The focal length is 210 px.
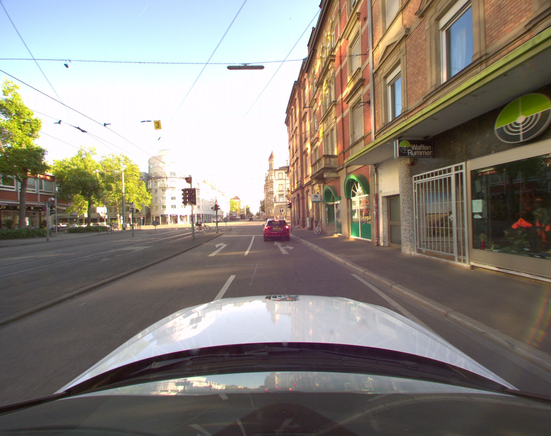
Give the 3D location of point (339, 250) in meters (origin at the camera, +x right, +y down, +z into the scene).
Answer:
(2.45, 1.38, 8.46)

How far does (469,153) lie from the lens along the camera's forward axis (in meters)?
5.12

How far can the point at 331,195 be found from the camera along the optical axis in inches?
617

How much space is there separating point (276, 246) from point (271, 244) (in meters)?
0.49

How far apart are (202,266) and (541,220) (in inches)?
347

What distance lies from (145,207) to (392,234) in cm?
8543

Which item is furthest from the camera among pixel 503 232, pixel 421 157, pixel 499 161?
pixel 421 157

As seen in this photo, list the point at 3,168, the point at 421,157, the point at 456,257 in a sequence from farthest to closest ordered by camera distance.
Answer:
the point at 3,168
the point at 421,157
the point at 456,257

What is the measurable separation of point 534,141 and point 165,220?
81236mm

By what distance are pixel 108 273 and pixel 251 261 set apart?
4.00 meters

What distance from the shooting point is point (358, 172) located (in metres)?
11.0

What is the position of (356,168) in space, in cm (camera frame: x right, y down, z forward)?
(421, -257, 1121)

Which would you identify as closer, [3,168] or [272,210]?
[3,168]

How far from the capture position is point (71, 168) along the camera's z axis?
92.9 feet

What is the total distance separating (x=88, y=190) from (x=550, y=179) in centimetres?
4298

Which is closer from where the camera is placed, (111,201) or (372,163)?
(372,163)

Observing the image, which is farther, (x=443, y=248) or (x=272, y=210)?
(x=272, y=210)

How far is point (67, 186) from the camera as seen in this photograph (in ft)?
88.0

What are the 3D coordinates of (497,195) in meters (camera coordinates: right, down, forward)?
(7.15, -0.70, 6.75)

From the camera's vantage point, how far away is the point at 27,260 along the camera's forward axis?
8.00 metres

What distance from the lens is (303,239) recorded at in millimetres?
12840

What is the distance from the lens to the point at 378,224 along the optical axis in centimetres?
944

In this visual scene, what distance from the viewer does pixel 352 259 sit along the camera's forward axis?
22.4ft
